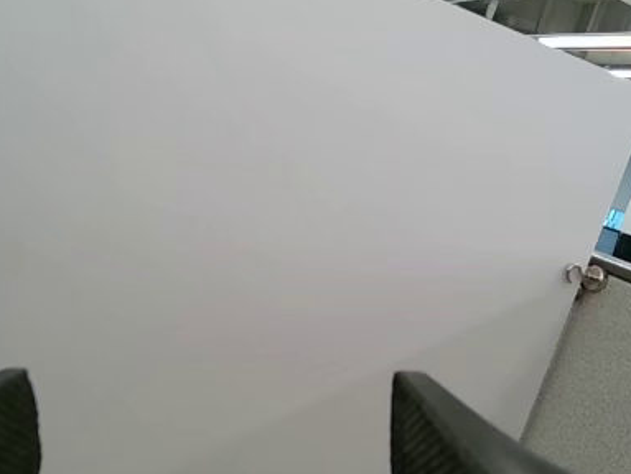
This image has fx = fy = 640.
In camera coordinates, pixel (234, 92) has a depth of 38.5 cm.
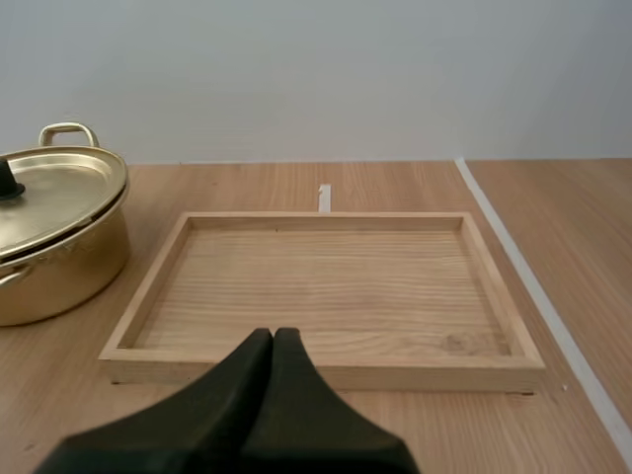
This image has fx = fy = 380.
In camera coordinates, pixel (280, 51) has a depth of 40.3 cm.
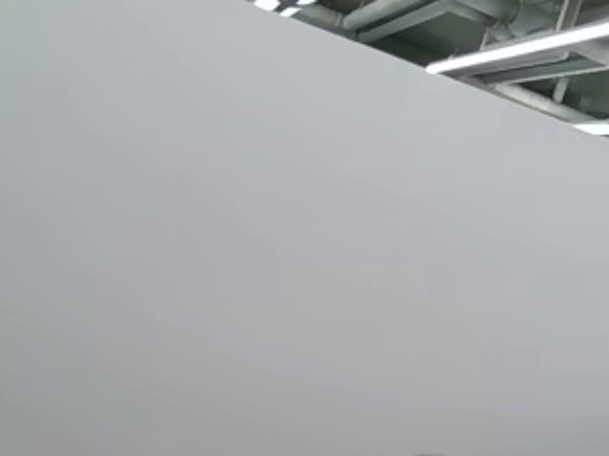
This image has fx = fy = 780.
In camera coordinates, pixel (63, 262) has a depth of 37.4 cm.
